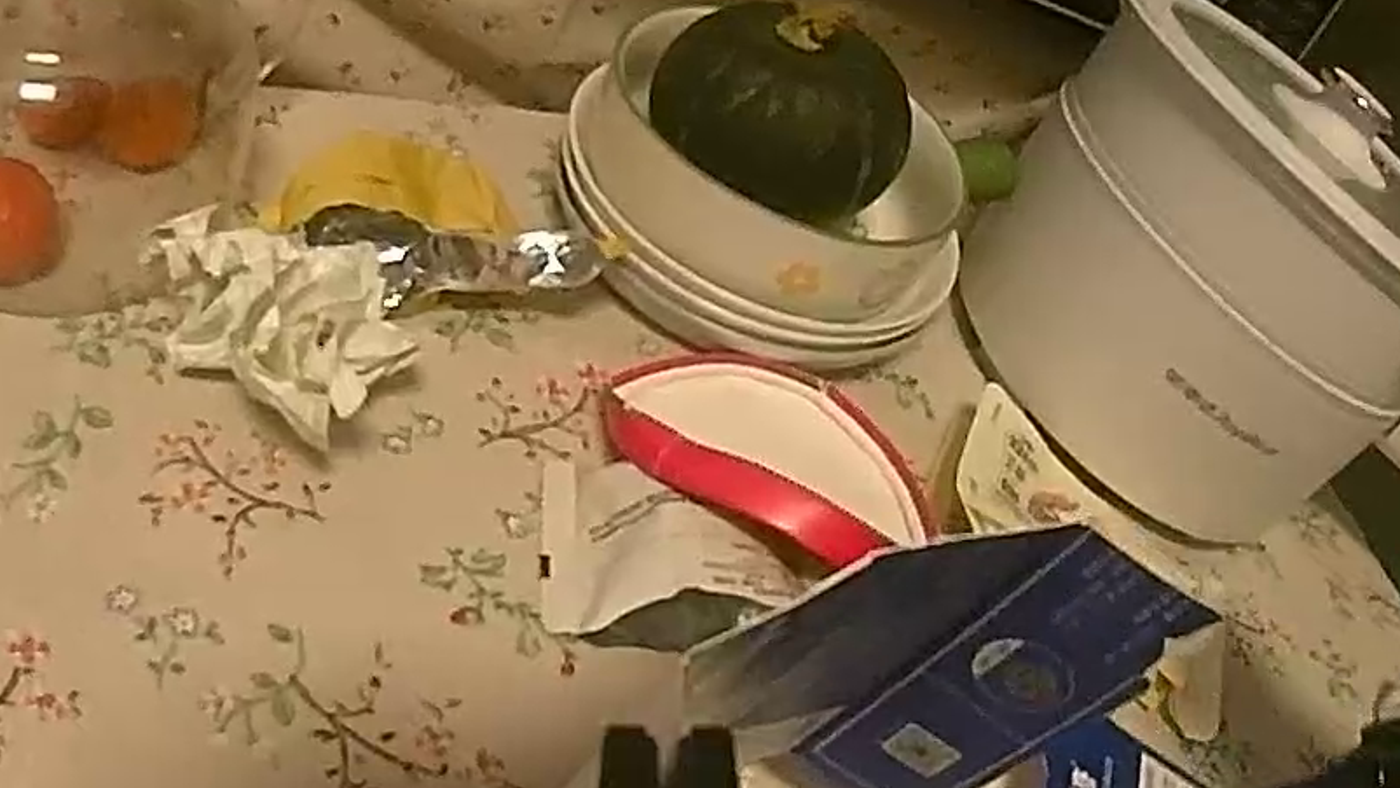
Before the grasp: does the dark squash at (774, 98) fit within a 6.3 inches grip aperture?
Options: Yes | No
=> Yes
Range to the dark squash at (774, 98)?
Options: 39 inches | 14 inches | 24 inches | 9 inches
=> 14 inches
